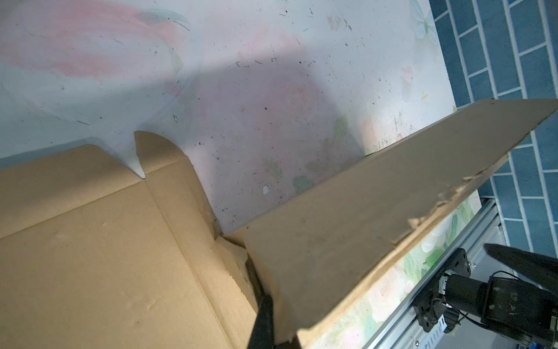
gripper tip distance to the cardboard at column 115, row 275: 19.3 centimetres
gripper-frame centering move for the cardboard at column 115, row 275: 15.8 centimetres left / 7.4 centimetres down
